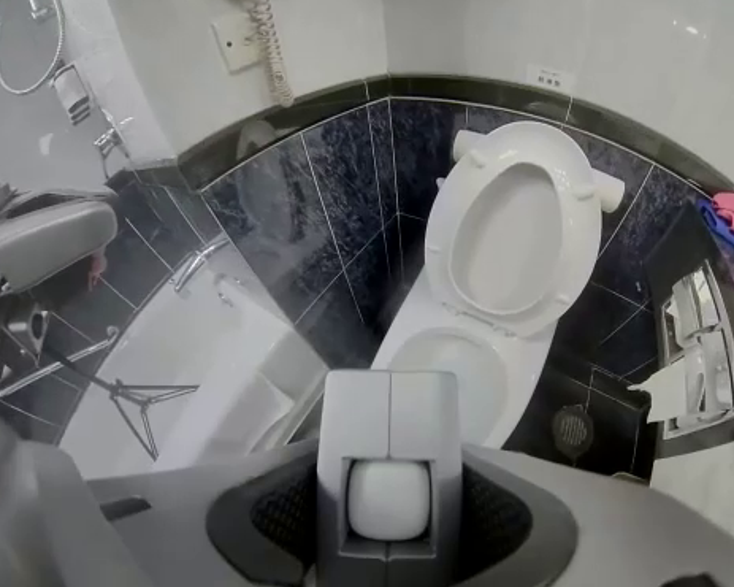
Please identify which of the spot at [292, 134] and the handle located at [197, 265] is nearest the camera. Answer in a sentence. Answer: The spot at [292, 134] is closer to the camera.
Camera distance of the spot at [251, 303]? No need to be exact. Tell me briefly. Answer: 77cm from the camera.
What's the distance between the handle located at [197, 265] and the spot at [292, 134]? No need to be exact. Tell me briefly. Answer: Around 60cm, point to point.
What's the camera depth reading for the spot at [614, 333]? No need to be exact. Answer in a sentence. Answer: It's about 60cm away.
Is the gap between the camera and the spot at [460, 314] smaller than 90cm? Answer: Yes
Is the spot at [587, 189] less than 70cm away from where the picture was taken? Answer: Yes
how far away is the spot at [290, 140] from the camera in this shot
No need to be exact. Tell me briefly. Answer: Looks like 43cm.
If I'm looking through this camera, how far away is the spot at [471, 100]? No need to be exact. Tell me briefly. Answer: Looks like 47cm.
